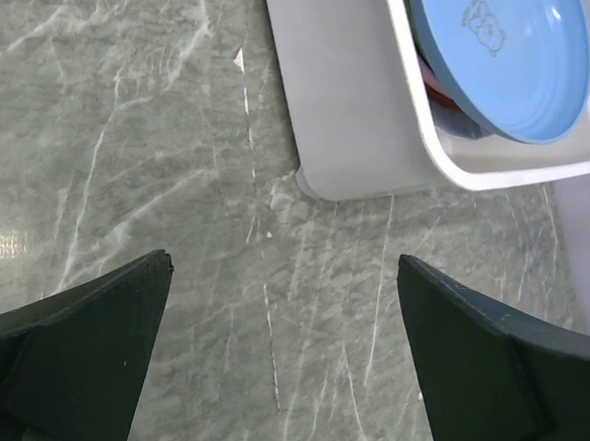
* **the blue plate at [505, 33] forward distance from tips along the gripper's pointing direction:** 23.5 cm
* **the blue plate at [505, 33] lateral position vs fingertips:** 17.0 cm to the right
